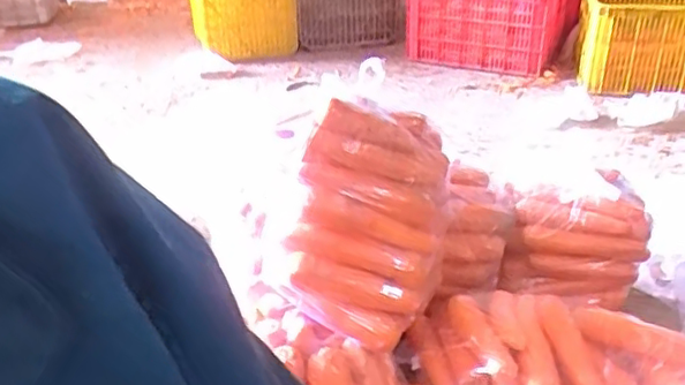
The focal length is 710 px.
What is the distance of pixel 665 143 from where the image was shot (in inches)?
82.96

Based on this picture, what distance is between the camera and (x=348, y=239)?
1.014 m

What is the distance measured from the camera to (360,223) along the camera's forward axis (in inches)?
40.04

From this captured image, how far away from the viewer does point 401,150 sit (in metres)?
1.030

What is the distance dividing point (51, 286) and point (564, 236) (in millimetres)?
1128

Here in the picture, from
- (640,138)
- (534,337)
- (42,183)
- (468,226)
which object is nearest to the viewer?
(42,183)

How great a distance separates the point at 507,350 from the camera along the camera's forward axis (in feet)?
3.253

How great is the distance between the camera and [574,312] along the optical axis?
1.056m

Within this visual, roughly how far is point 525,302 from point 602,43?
1919 mm

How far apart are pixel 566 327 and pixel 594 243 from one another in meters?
0.214

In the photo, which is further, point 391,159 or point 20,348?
point 391,159

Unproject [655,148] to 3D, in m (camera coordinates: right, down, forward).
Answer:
(0.931, -0.132, 2.098)

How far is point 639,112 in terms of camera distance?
2.426 meters

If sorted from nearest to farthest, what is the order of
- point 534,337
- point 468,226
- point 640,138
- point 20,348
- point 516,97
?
point 20,348
point 534,337
point 468,226
point 640,138
point 516,97

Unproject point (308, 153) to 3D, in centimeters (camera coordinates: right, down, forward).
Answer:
(-4.8, -5.5, 100.3)

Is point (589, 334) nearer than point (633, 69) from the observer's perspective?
Yes

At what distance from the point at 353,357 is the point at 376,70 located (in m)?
0.437

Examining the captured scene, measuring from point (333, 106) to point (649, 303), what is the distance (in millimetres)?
805

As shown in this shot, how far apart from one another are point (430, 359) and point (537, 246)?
0.995ft

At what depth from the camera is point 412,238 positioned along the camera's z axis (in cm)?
101.3

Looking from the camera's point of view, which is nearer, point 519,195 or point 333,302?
point 333,302

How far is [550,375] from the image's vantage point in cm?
97.1

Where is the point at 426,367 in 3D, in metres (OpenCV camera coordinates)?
(0.127, 0.266, 1.075)
